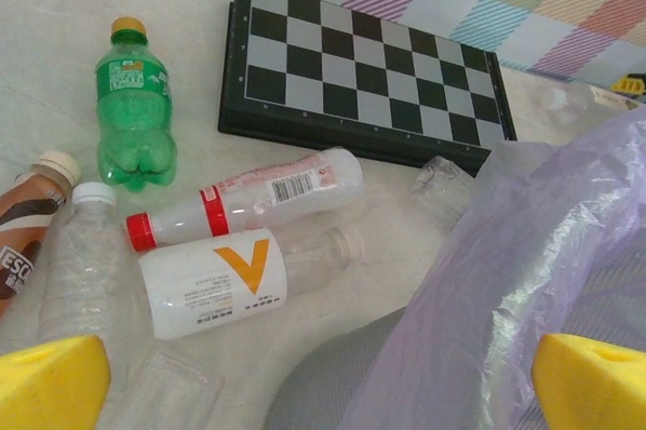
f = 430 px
### If you cropped inward from the left edge of this photo, which would be cut off first, the plastic bottles near (x=247, y=197) or the brown bottle near (x=10, y=245)?
the brown bottle

### Suppose a half-photo thumbnail must include the brown bottle near (x=10, y=245). Which half, left or right, should it show?
left

